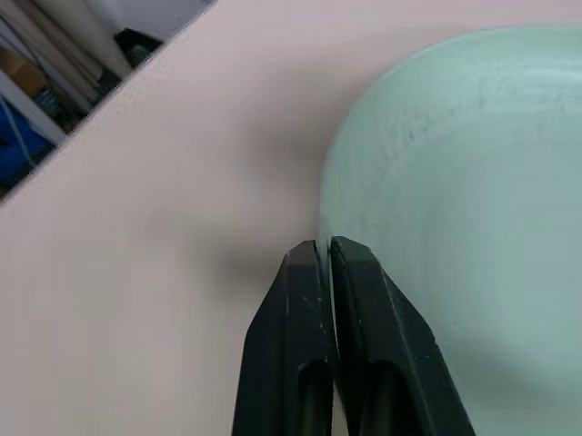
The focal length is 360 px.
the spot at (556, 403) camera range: 4 inches
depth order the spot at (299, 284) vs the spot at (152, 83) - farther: the spot at (152, 83)
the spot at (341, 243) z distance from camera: 4 inches
